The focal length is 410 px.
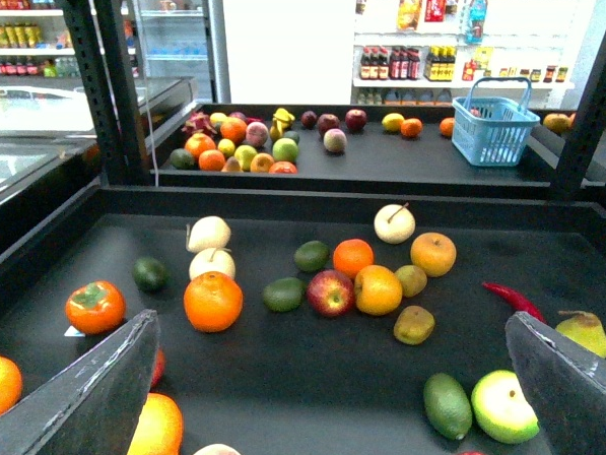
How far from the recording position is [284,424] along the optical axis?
1.763 feet

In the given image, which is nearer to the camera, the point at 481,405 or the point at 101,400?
the point at 101,400

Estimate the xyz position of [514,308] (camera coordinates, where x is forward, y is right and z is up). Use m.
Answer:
(0.737, 0.386, -0.148)

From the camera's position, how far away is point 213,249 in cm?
77.3

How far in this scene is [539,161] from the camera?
1.332 meters

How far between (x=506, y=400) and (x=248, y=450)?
1.085 feet

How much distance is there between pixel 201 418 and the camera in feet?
1.775

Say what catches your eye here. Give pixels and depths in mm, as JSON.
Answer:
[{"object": "persimmon", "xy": [94, 306], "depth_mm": 637}, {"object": "red chili", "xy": [515, 299], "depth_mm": 740}, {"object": "red apple", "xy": [332, 293], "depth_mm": 688}, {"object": "yellow-orange round fruit", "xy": [379, 290], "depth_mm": 692}]

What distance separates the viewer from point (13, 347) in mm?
643

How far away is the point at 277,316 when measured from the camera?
713mm

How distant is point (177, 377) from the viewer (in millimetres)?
599

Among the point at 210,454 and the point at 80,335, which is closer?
the point at 210,454

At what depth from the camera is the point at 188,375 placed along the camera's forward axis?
0.603m

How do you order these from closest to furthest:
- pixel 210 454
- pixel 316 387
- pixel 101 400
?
pixel 101 400 < pixel 210 454 < pixel 316 387

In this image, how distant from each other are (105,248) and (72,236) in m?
0.081

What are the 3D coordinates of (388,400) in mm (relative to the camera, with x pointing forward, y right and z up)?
(568, 121, -246)

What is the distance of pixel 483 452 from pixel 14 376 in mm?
623

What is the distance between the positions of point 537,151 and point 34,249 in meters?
1.469
